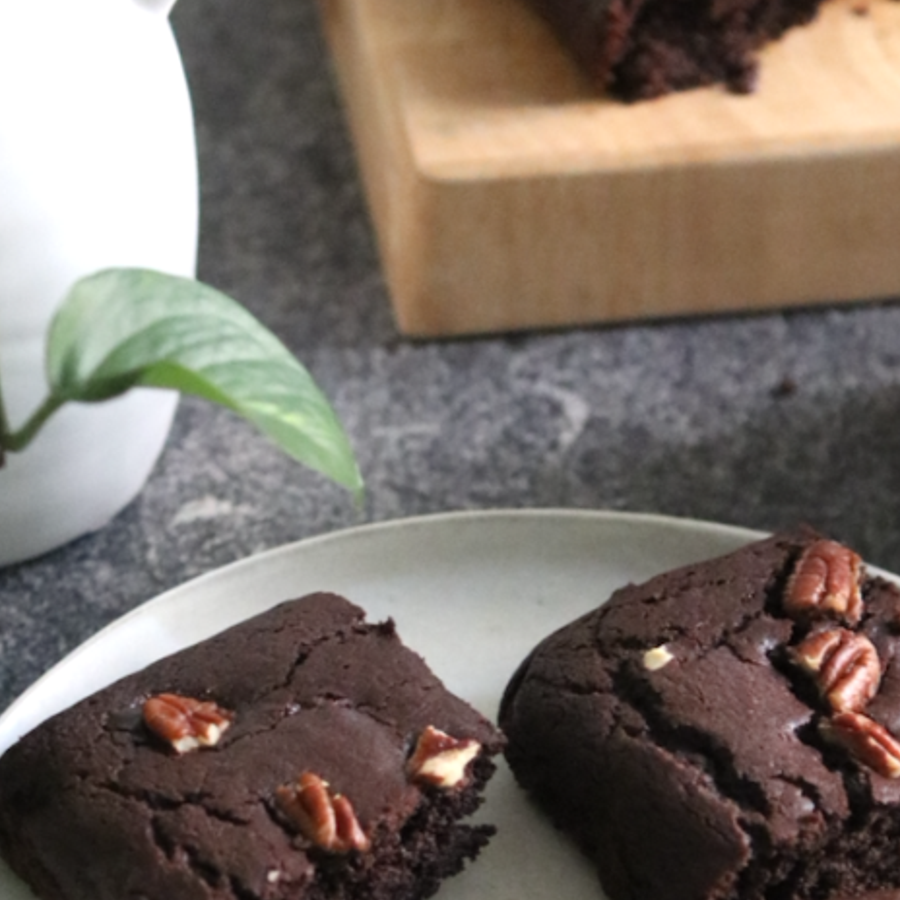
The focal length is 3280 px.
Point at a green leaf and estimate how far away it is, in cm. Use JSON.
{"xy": [191, 359], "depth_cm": 46.0}
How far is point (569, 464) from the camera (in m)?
0.658
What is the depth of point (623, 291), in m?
0.684
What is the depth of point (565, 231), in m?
0.668
